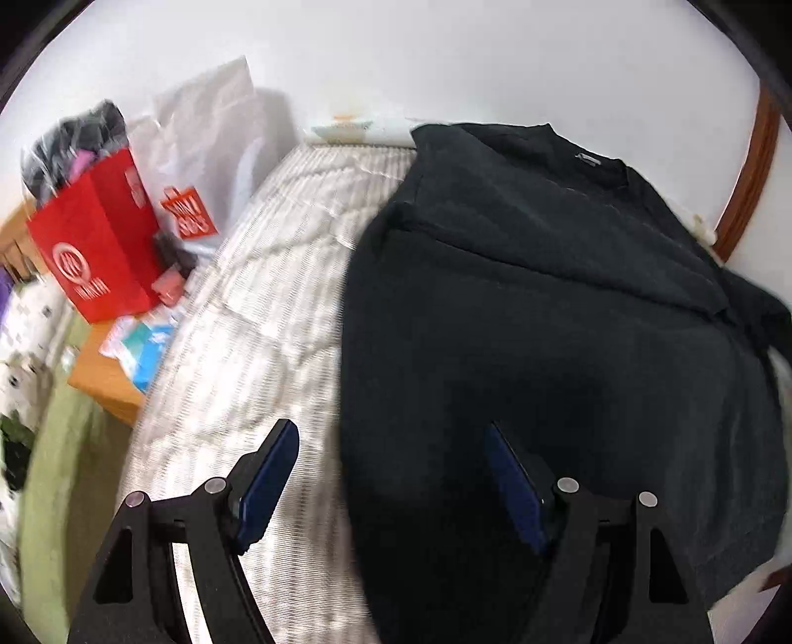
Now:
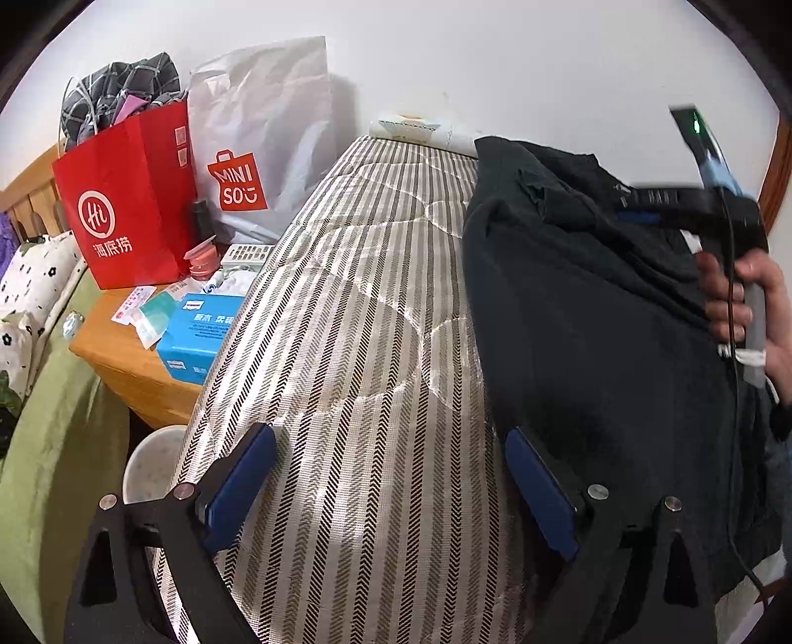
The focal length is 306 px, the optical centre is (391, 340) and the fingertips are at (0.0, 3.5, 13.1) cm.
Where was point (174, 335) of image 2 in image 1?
[145, 368]
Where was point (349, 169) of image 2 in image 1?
[271, 191]
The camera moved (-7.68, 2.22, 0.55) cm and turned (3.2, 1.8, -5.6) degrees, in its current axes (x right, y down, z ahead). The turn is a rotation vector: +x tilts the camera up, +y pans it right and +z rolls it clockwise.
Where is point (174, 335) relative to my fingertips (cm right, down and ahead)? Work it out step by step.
In image 1: (145, 368)
Lens distortion: too large to triangulate
Depth ≈ 25.5 cm
Right of the camera ≈ -22.1 cm
Down from the camera ≈ -0.5 cm
Offset = (right, down, depth) - fingertips = (-22.1, -0.5, 25.5) - (0.0, 3.5, 13.1) = (-22.1, -4.0, 12.4) cm
Would closing now pinch that exact spot? no
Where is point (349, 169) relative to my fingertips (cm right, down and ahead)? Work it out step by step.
In image 1: (271, 191)
Lens distortion: too large to triangulate
Depth ≈ 28.6 cm
Right of the camera ≈ -4.4 cm
Down from the camera ≈ -18.1 cm
Offset = (right, down, depth) - fingertips = (-4.4, -18.1, 28.6) - (0.0, 3.5, 13.1) = (-4.4, -21.6, 15.5) cm
Would closing now pinch that exact spot? no
